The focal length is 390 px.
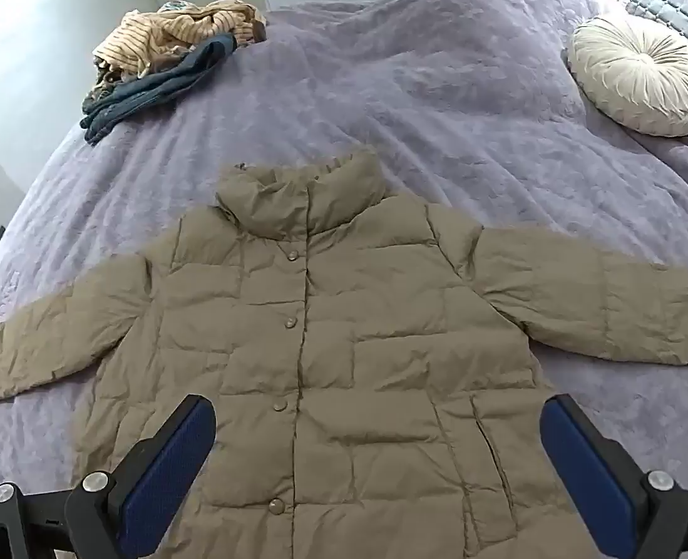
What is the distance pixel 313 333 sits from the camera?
0.439 metres

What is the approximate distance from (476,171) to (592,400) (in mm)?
396

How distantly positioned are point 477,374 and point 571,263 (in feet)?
0.658

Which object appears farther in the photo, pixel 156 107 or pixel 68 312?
pixel 156 107

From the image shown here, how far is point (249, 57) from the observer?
0.844 meters

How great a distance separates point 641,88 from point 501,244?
0.537 m

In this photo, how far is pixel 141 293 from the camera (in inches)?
19.26

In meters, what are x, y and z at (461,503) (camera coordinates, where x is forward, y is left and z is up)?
(0.294, -0.102, -0.202)

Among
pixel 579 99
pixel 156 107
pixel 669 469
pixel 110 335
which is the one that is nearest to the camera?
pixel 669 469

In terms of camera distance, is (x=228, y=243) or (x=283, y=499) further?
(x=228, y=243)

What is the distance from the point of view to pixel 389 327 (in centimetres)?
43.1

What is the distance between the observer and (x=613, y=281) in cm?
41.3

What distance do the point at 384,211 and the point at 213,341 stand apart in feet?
0.914

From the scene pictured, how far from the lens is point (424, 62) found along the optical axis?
739 mm

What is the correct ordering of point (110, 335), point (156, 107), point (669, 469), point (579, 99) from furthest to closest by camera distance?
point (156, 107)
point (579, 99)
point (110, 335)
point (669, 469)

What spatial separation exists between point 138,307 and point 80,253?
0.256m

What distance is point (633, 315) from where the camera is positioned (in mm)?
387

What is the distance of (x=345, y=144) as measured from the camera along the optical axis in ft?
2.194

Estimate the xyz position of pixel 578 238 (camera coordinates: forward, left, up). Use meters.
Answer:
(0.458, -0.319, 0.059)

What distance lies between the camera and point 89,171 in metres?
0.742

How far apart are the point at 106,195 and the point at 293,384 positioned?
605mm

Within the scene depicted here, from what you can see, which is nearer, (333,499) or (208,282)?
(333,499)

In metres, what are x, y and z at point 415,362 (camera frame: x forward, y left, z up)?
(0.398, -0.076, -0.088)
